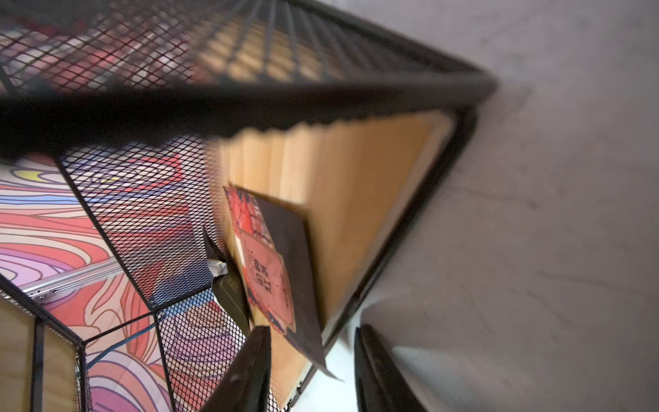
Input: Please tell me the depth of the spot at pixel [502, 394] as seen from the camera.
A) 5.6 centimeters B) 3.8 centimeters C) 2.5 centimeters
Output: A) 5.6 centimeters
Input: How far are the spot at pixel [502, 394] and the spot at pixel [305, 338] from each other?
A) 6.6 centimeters B) 15.8 centimeters C) 10.3 centimeters D) 4.3 centimeters
Output: A) 6.6 centimeters
Input: Depth reading at the spot at pixel [371, 259]?
A) 5.0 centimeters B) 7.2 centimeters
Output: B) 7.2 centimeters
Input: Could you check if the spot at pixel [236, 184] is closer to the camera than 22 centimeters?
A) Yes B) No
Output: A) Yes
Input: Which one is closer to the lens, the spot at pixel [358, 13] or the spot at pixel [283, 335], in this image?
A) the spot at pixel [358, 13] B) the spot at pixel [283, 335]
Output: A) the spot at pixel [358, 13]
Input: If I'm looking through this camera, how far away is the spot at pixel [392, 315]?
A) 7.9 centimeters B) 4.9 centimeters
Output: A) 7.9 centimeters
